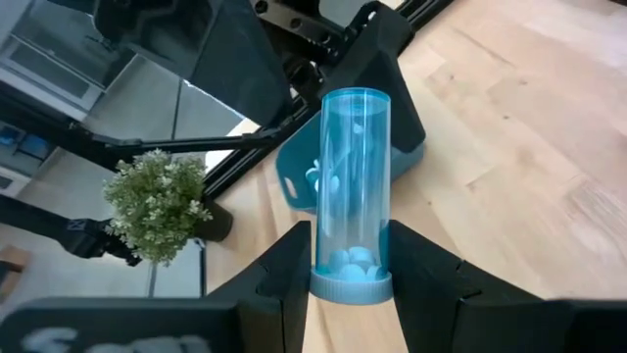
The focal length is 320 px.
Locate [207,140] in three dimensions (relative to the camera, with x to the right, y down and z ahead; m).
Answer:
(-0.208, -0.072, 0.612)

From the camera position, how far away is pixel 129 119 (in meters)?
4.36

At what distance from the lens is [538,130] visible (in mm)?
349

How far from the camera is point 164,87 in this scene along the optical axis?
4.12 meters

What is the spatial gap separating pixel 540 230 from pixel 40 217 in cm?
86.4

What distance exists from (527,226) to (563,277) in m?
0.05

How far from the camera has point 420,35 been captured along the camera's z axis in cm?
54.3

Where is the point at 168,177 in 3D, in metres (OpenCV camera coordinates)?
(-0.234, 0.000, 0.502)

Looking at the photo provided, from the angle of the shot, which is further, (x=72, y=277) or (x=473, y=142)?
(x=72, y=277)

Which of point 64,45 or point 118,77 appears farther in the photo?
point 118,77

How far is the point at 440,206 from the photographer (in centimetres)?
37.9

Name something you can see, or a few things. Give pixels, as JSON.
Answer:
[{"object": "clear blue cylindrical pill bottle", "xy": [350, 191]}]

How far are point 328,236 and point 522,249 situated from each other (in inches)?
11.71

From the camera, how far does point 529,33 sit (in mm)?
412

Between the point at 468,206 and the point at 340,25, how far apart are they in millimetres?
269

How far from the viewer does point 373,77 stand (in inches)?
6.18

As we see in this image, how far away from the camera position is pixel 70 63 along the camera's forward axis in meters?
4.76

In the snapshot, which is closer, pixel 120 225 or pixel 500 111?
pixel 500 111
